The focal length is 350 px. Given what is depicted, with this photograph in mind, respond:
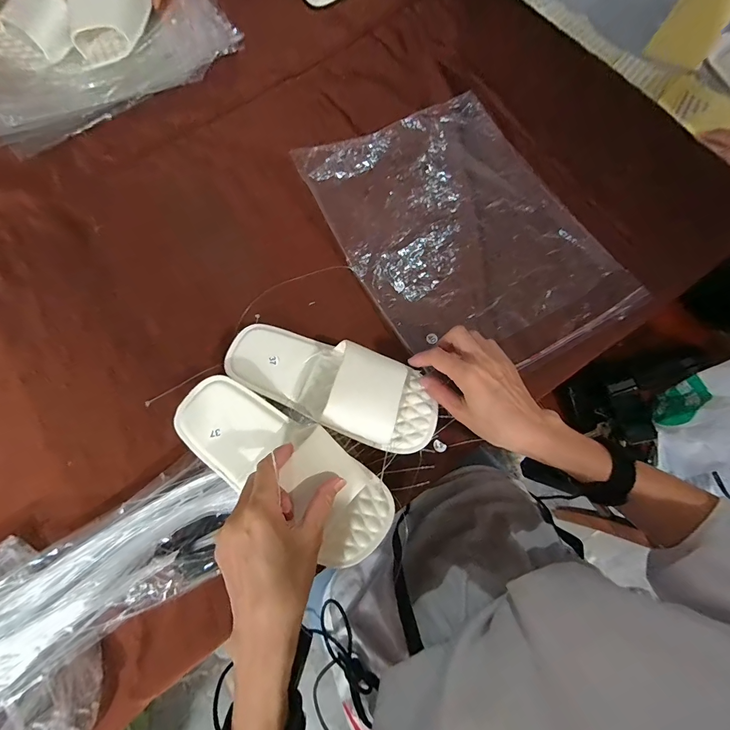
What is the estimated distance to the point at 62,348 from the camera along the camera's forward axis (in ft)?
1.360

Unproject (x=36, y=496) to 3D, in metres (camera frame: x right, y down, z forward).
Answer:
(-0.353, 0.141, 0.375)

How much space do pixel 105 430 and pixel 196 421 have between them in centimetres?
13.4

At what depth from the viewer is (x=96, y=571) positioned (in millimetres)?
326

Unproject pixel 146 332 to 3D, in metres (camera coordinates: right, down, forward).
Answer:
(-0.263, -0.039, 0.421)

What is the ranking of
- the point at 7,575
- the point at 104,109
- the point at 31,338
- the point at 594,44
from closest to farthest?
the point at 7,575 < the point at 31,338 < the point at 104,109 < the point at 594,44

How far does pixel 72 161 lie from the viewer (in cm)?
48.4

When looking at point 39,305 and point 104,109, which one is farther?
point 104,109

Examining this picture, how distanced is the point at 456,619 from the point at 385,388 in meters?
0.278

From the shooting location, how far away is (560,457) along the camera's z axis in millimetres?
308

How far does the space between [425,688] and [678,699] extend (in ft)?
0.640

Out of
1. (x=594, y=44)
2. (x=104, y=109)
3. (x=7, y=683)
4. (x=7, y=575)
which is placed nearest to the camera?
(x=7, y=683)

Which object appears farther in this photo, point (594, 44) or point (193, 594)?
point (594, 44)

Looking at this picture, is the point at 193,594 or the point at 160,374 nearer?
the point at 193,594

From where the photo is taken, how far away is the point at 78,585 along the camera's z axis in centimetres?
32.0

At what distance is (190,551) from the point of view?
343 millimetres

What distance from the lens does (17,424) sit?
393mm

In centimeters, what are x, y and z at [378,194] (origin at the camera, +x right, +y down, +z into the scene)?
(1.9, -23.4, 47.7)

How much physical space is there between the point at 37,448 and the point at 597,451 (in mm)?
576

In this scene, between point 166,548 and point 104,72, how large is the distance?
0.636 meters

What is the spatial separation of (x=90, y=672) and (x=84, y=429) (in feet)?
0.759

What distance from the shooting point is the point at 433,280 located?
1.405 ft

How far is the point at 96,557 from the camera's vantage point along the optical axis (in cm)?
32.8
